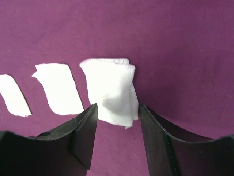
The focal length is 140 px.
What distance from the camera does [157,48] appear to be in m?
0.122

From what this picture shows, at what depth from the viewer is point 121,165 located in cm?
20.3

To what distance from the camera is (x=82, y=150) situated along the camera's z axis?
0.293 ft

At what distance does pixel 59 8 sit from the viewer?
0.441 feet

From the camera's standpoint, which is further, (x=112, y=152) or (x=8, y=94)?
(x=8, y=94)

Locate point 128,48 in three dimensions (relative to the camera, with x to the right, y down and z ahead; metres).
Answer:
(0.008, -0.037, 0.130)

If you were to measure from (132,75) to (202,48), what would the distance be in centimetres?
6.2

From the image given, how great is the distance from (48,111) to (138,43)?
158 mm

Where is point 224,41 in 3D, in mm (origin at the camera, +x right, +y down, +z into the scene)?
(77, -36, 104)

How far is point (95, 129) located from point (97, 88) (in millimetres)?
45

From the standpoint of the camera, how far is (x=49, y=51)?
0.159 meters

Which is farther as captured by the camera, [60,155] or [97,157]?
[97,157]

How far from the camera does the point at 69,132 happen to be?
0.254 ft

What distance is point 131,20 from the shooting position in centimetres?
11.9

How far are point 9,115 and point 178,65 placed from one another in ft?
0.908

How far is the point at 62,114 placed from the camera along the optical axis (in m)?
0.196

